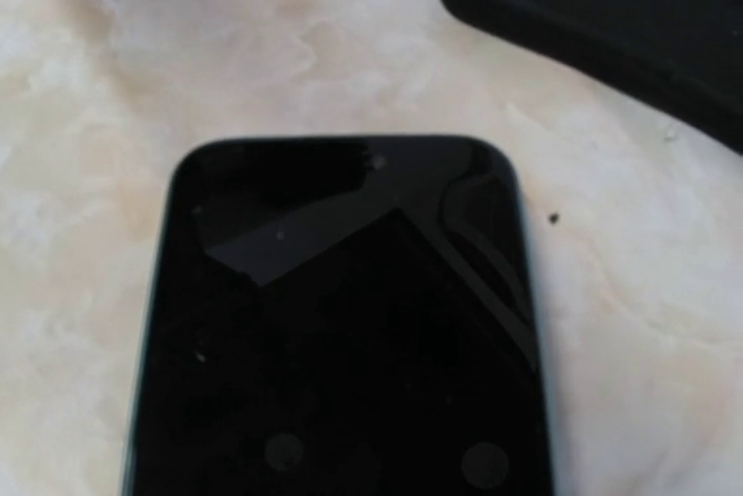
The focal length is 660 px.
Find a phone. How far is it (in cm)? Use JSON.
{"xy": [340, 448], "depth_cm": 10.7}
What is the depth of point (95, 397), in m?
0.119
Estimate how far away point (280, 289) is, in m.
0.122
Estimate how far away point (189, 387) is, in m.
0.112
